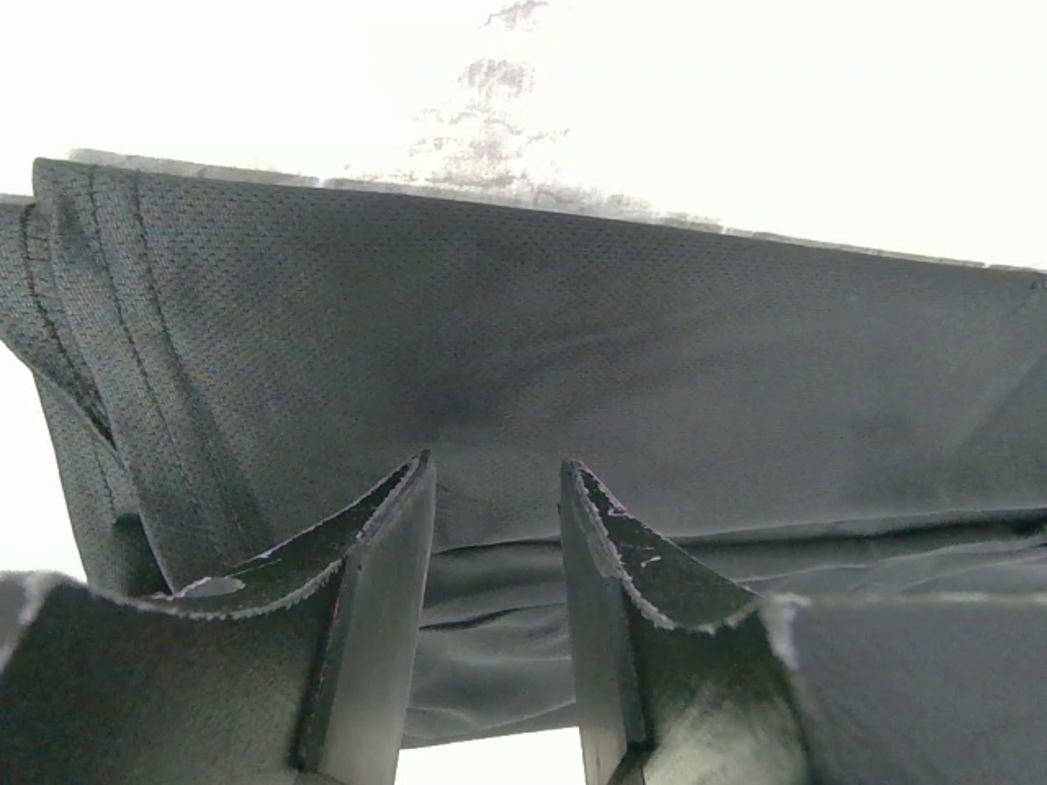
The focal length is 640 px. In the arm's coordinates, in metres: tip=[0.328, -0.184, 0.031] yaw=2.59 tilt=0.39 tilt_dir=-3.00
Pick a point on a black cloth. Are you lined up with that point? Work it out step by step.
Black cloth: pixel (820, 416)
Where the gripper would land: (479, 430)
Offset right in the image ≈ 0.106 m
Offset up in the image ≈ -0.017 m, after correcting for the viewing angle (in raw pixels, the point is above the landing spot)
Image right, in the arm's axes = (cos(yaw), sin(yaw)) = (cos(2.59), sin(2.59)) = (-0.852, 0.524)
Image up, in the arm's axes = (-sin(yaw), cos(yaw)) = (-0.524, -0.852)
Move = offset right * image right + offset up * image up = 0.106 * (-0.852, 0.524) + (-0.017) * (-0.524, -0.852) = (-0.081, 0.070) m
Goal = tip + move = (0.328, -0.184) + (-0.081, 0.070) = (0.247, -0.114) m
Distance to move = sqrt((-0.081)^2 + 0.070^2) = 0.107 m
Lined up (within 0.02 m)? 0.107 >= 0.02, so no
